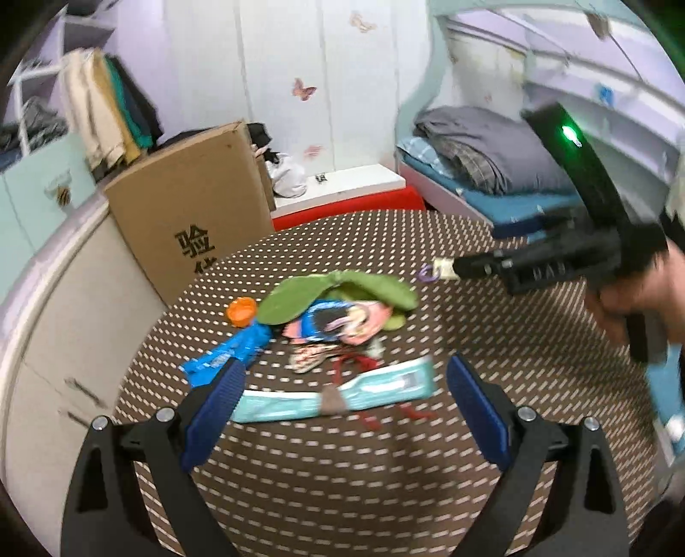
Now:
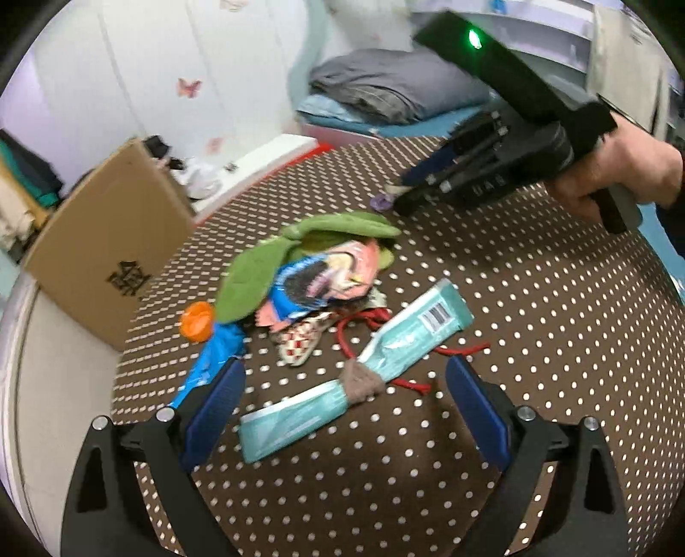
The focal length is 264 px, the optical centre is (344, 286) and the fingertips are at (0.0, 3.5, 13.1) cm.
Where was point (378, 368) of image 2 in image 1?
[349, 397]
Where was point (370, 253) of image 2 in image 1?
[381, 316]
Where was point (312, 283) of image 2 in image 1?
[333, 321]
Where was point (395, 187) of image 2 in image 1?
[445, 261]
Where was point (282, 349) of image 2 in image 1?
[293, 358]
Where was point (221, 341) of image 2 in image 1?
[253, 334]
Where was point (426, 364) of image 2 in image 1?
[387, 410]
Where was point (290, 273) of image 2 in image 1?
[321, 306]
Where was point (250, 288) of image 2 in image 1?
[288, 305]
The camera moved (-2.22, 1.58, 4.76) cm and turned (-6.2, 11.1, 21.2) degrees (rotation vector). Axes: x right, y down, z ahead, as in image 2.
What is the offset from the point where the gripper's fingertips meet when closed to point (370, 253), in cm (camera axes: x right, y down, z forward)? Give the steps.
Match in image 1: (381, 316)
Lens distortion: small
Without the rotation = (381, 316) rotated by (6.2, -11.1, -21.2) degrees = (334, 282)
Parallax in x = 334 − 370 = -36 px
Pixels from centre = 334 − 344 = -10 px
Depth = (focal length × move right − pixels from centre × move ahead) ÷ parallax = (264 × (-2.22) − (-10) × 4.76) ÷ (-36) = (-586.08 − (-47.6)) ÷ (-36) = -538.48 ÷ (-36) = 15.0 cm
Right of the camera = (x − centre x) × depth ÷ focal length = (370 − 344) × 15.0 ÷ 264 = 1.5 cm
Down from the camera = (y − centre y) × depth ÷ focal length = (253 − 286) × 15.0 ÷ 264 = -1.9 cm
From the fingertips = (right, down, depth) − fingertips = (1.5, -1.9, 15.0) − (0.0, 3.5, 13.1) = (1.5, -5.4, 1.9) cm
Is that point where the fingertips would close? no
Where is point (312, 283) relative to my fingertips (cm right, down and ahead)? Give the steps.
Match in image 1: (333, 321)
Lens distortion: small
Without the rotation = (333, 321) rotated by (6.2, -11.1, -21.2) degrees = (291, 304)
Parallax in x = 291 − 312 = -21 px
Pixels from centre = 291 − 344 = -53 px
Depth = (focal length × move right − pixels from centre × move ahead) ÷ parallax = (264 × (-2.22) − (-53) × 4.76) ÷ (-21) = (-586.08 − (-252.28)) ÷ (-21) = -333.8 ÷ (-21) = 15.9 cm
Right of the camera = (x − centre x) × depth ÷ focal length = (312 − 344) × 15.9 ÷ 264 = -1.9 cm
Down from the camera = (y − centre y) × depth ÷ focal length = (283 − 286) × 15.9 ÷ 264 = -0.2 cm
From the fingertips = (right, down, depth) − fingertips = (-1.9, -0.2, 15.9) − (0.0, 3.5, 13.1) = (-1.9, -3.7, 2.8) cm
Is that point where the fingertips would close? no
